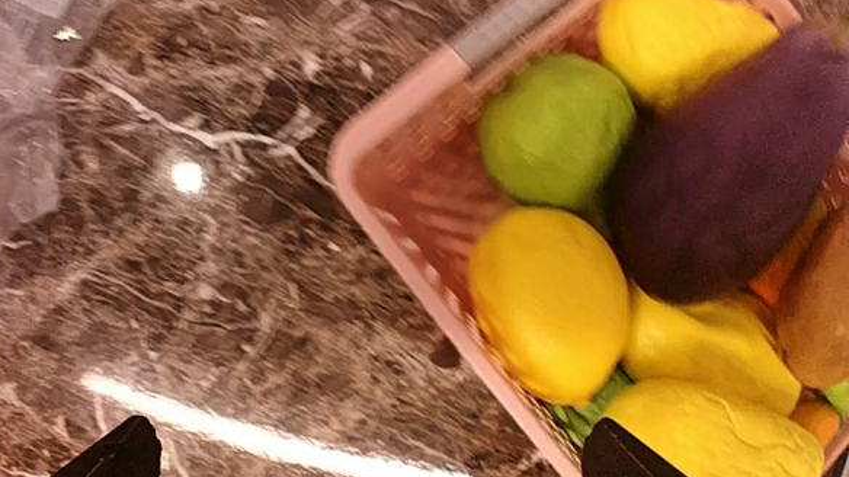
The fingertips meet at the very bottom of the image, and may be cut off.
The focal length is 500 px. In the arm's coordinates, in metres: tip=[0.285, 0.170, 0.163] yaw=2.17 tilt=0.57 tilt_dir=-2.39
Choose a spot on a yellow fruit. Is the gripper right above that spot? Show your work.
Yellow fruit: at (550, 294)
Going straight down, the gripper lands at: (403, 340)
Offset right in the image ~ 0.058 m
Offset up in the image ~ 0.027 m
Image right, in the arm's axes = (cos(yaw), sin(yaw)) = (cos(2.17), sin(2.17)) = (-0.564, 0.826)
Image up, in the arm's axes = (-sin(yaw), cos(yaw)) = (-0.826, -0.564)
Move = offset right * image right + offset up * image up = 0.058 * (-0.564, 0.826) + 0.027 * (-0.826, -0.564) = (-0.055, 0.033) m
Target = tip + move = (0.285, 0.170) + (-0.055, 0.033) = (0.230, 0.203) m
Length of the move = sqrt((-0.055)**2 + 0.033**2) = 0.064 m
Lined up (within 0.02 m)? 0.064 >= 0.02, so no
